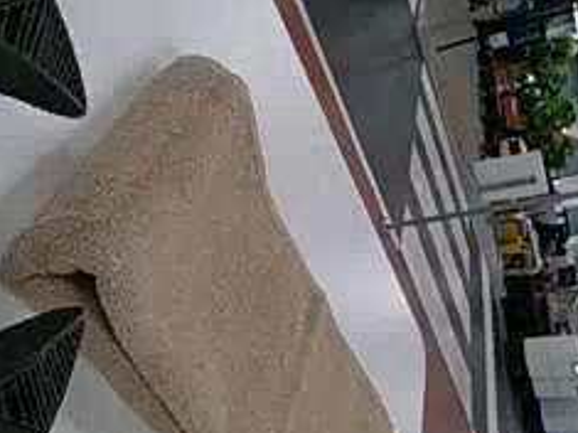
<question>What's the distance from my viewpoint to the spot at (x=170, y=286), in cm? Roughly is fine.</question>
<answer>24cm</answer>
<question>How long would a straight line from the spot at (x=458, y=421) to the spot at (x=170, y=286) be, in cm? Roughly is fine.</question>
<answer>489cm</answer>
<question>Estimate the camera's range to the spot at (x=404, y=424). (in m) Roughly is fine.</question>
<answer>0.60m</answer>
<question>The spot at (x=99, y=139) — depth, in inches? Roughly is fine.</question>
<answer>10in</answer>
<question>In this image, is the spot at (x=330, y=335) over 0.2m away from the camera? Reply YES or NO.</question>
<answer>YES</answer>
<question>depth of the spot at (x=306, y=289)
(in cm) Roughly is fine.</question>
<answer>39cm</answer>
